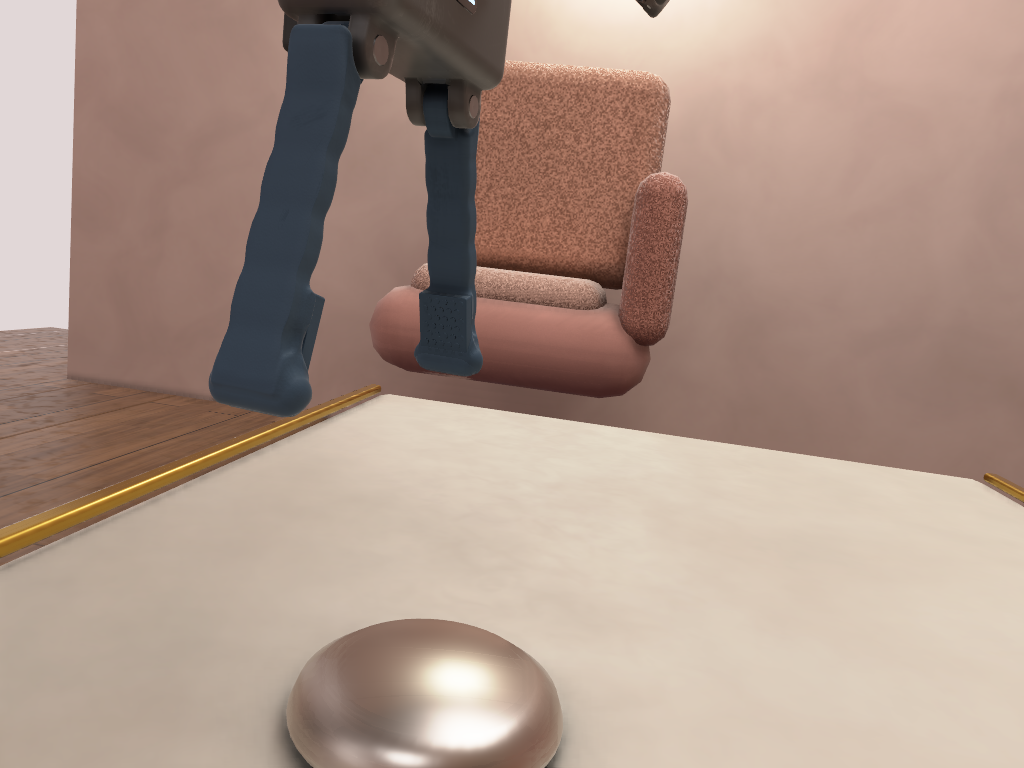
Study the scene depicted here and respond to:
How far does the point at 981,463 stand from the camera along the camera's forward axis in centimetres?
248.1

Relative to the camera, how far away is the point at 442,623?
1.162ft

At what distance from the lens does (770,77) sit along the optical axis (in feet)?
7.953

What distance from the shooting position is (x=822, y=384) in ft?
8.292

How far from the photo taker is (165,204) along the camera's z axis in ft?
9.231

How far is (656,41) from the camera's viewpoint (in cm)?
246.4

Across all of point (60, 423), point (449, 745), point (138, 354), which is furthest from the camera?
point (138, 354)

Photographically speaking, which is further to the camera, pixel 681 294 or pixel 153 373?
pixel 153 373

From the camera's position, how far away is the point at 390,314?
1757 mm

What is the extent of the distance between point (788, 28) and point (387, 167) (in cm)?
142.3

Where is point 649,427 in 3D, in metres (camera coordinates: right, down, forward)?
(0.492, 0.156, 2.639)

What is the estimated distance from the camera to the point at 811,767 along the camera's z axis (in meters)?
0.313

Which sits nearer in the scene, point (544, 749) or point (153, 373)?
point (544, 749)

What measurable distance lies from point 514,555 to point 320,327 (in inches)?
94.91

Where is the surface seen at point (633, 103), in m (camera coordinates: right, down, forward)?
(0.336, -0.775, 2.037)

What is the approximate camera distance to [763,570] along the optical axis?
0.534 m

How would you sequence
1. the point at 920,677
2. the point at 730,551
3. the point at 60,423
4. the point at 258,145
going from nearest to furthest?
the point at 920,677 < the point at 730,551 < the point at 60,423 < the point at 258,145

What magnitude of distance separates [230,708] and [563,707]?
0.144 m

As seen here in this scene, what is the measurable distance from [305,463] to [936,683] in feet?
1.641

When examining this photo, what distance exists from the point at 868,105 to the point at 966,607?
2.315 metres

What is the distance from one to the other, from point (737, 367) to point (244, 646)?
239.8 centimetres

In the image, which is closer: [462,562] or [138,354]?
[462,562]

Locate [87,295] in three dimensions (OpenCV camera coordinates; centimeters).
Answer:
(-167.8, -35.0, 291.6)
